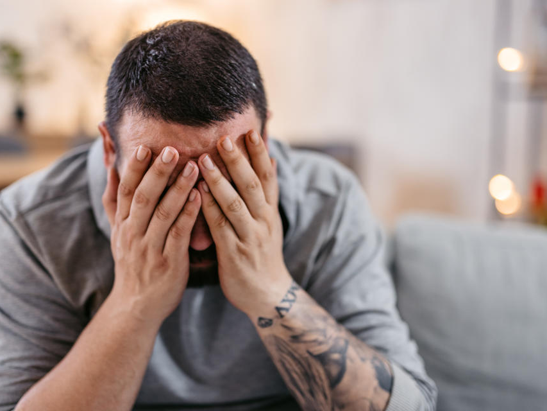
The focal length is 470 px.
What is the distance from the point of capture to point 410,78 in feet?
8.38

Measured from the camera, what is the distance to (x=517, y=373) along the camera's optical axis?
920mm

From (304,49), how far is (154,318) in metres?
2.38

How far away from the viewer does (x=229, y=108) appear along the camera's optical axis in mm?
640

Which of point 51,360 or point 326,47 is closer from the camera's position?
point 51,360

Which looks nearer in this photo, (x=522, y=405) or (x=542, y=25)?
(x=522, y=405)

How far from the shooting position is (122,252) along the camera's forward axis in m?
0.70

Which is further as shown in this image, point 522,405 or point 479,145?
point 479,145

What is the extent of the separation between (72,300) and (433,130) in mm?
2236

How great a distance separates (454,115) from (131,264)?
2.22 m

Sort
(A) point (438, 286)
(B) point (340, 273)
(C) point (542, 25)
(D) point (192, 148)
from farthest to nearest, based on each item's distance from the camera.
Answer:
(C) point (542, 25), (A) point (438, 286), (B) point (340, 273), (D) point (192, 148)

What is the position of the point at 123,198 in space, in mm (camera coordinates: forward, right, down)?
(679, -216, -10)

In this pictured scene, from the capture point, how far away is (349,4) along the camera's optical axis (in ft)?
8.72

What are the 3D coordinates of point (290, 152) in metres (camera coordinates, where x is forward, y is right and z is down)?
(0.95, 0.03, -0.11)

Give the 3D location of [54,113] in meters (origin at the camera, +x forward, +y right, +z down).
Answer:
(2.76, -1.28, -0.54)

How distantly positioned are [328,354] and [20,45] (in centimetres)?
261

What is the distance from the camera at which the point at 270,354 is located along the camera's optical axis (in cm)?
76

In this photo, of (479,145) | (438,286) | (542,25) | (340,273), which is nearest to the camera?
(340,273)

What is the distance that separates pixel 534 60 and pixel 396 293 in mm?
1291

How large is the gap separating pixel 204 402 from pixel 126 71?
56 centimetres

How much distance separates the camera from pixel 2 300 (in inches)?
28.2

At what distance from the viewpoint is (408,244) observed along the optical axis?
42.3 inches

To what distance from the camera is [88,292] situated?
74 centimetres
